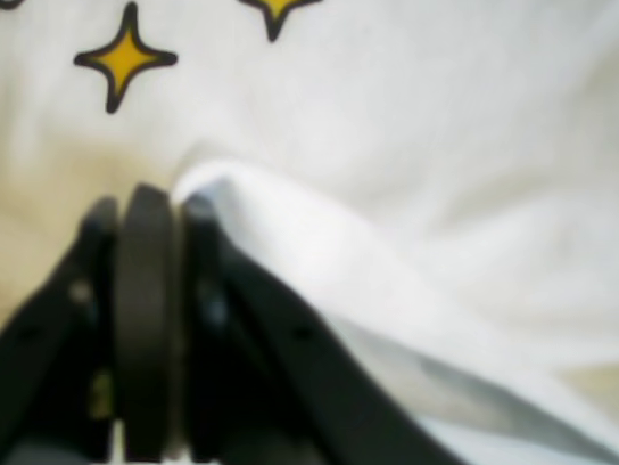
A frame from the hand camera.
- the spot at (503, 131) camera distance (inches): 6.5
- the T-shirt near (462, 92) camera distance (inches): 6.6
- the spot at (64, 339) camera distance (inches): 3.1
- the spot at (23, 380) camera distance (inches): 2.7
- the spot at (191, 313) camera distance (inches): 3.7
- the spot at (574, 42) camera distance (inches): 6.5
